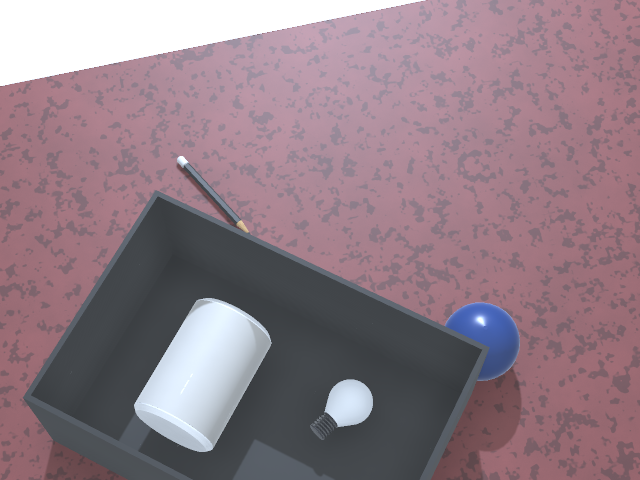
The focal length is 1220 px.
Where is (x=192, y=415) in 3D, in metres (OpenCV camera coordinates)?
(-0.102, 0.140, 0.968)

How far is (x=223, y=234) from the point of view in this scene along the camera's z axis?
3.280 ft

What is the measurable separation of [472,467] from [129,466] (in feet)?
0.943

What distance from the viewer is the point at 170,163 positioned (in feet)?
3.762

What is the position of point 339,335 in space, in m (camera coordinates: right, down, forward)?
(0.017, 0.084, 1.072)

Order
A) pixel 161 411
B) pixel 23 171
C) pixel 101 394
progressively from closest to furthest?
pixel 161 411
pixel 101 394
pixel 23 171

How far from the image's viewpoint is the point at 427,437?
1033mm

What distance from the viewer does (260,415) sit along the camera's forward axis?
1.041m

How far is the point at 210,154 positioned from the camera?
3.776ft

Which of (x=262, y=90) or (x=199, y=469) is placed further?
(x=262, y=90)

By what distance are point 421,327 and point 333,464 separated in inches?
5.91

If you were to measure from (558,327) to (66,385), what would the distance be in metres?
0.430

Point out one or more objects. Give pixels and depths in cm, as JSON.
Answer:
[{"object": "ball", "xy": [489, 333], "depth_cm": 100.6}, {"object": "bulb", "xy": [344, 407], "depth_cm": 100.8}]

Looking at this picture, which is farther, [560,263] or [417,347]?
[560,263]

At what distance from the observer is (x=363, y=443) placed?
103.1 centimetres

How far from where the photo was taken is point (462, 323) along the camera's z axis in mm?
1016

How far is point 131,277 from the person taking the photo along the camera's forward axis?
3.363 ft

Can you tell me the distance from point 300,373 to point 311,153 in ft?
0.722
